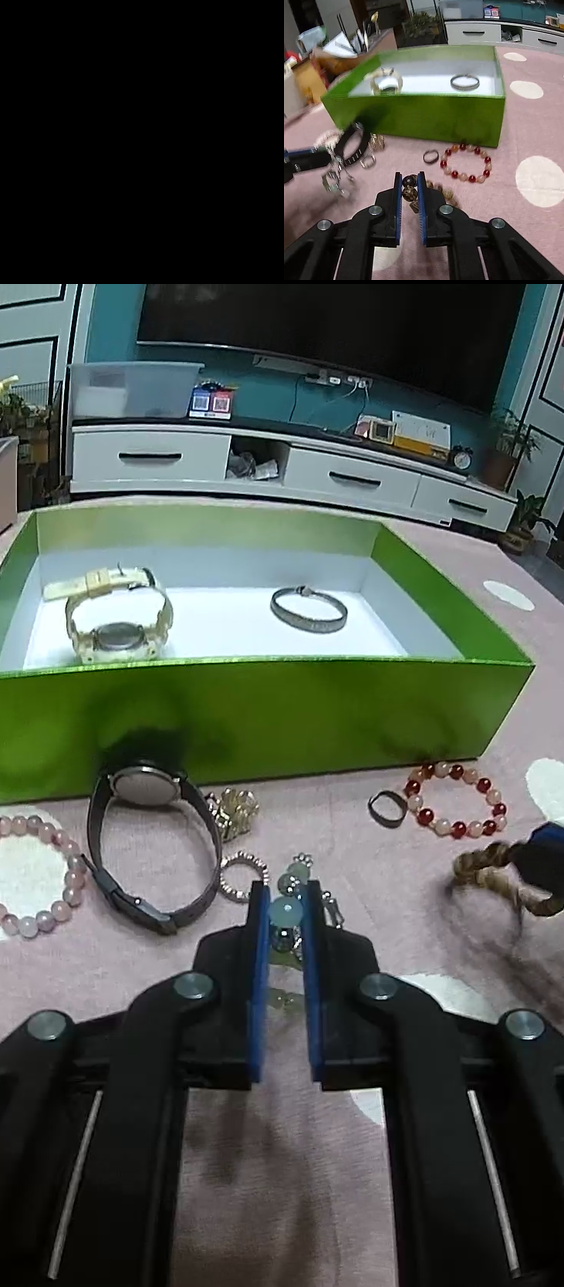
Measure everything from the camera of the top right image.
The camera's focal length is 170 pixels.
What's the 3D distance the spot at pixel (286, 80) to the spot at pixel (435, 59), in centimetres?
41.8 cm
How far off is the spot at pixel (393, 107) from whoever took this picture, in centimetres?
20.6 cm
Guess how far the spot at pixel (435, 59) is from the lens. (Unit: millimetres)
342 mm
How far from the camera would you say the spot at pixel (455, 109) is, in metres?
0.180 m
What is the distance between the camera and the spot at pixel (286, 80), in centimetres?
34.1 cm
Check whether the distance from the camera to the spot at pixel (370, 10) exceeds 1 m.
yep
